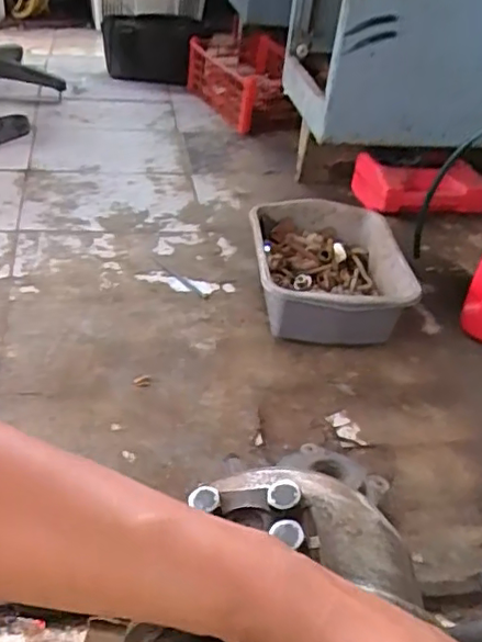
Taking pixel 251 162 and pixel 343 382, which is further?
pixel 251 162

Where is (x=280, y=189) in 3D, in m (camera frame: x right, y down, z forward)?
(0.086, -0.298, 1.533)

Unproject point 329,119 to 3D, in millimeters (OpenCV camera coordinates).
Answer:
(163, -377, 1282)

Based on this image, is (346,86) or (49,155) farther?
(49,155)

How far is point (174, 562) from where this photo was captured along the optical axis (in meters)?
0.256

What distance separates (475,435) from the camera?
0.984 meters

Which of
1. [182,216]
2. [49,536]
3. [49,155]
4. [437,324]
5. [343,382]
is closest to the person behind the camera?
[49,536]

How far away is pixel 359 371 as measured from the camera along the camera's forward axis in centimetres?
107.2

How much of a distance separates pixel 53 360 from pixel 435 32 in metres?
0.842

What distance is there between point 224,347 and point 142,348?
139mm

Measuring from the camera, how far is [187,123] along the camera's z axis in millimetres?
1753

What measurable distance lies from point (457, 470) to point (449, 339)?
309 mm

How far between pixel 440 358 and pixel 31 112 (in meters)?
1.261

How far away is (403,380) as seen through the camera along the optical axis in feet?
3.494

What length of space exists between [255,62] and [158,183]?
1.914 feet

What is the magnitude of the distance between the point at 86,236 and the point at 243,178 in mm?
433

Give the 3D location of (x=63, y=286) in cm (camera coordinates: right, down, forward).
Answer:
(-32.4, -6.1, 116.0)

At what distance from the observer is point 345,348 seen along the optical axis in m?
1.118

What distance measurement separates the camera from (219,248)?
4.347 feet

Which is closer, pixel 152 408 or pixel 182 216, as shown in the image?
pixel 152 408

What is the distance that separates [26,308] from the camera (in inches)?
43.22

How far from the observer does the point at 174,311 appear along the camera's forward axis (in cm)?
115.4

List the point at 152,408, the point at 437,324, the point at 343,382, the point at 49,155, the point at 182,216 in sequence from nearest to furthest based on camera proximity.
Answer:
the point at 152,408 < the point at 343,382 < the point at 437,324 < the point at 182,216 < the point at 49,155
